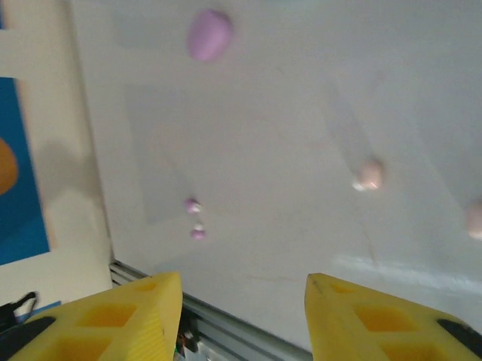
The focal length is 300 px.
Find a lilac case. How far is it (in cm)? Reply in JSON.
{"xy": [208, 34], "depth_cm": 31.5}
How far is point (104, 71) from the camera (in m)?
0.609
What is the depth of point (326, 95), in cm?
25.2
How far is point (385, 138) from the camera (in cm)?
22.2
